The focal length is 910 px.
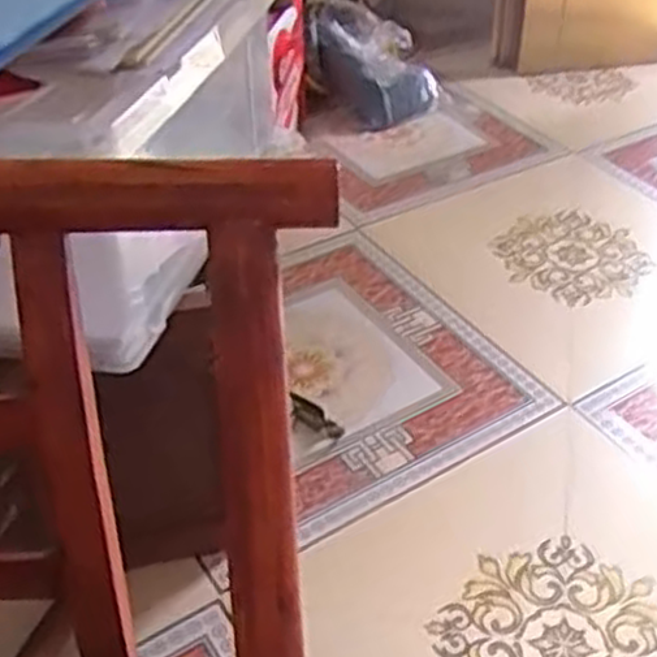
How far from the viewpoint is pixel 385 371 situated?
1.362 m

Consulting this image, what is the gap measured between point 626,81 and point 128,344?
1.665 m

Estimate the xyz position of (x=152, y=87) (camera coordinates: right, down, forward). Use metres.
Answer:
(-0.132, -0.184, 0.712)

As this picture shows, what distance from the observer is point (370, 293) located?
1471mm

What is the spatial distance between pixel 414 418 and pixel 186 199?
856 mm

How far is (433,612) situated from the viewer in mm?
1048

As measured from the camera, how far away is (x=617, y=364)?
136.0cm

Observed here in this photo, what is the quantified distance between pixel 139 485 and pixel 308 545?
0.702 feet

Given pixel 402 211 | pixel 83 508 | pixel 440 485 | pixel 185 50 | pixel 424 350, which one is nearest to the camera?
pixel 83 508

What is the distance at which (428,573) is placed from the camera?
1090mm

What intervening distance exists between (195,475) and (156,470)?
4.3 centimetres

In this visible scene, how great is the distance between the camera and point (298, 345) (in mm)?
1389

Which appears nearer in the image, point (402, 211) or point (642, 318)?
point (642, 318)

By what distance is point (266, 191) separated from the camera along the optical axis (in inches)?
18.84

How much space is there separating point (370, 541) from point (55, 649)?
1.206ft

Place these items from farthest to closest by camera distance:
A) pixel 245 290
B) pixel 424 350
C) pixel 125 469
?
pixel 424 350 → pixel 125 469 → pixel 245 290

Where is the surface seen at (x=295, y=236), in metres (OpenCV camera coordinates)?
(-0.052, -0.157, 1.551)

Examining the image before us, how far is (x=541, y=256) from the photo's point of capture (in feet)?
5.140

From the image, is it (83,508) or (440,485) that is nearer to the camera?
(83,508)

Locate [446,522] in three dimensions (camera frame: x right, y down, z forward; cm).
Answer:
(15.2, 24.6, 115.1)

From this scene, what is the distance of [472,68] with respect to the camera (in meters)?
2.185

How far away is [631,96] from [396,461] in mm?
1262

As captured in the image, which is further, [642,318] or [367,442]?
[642,318]
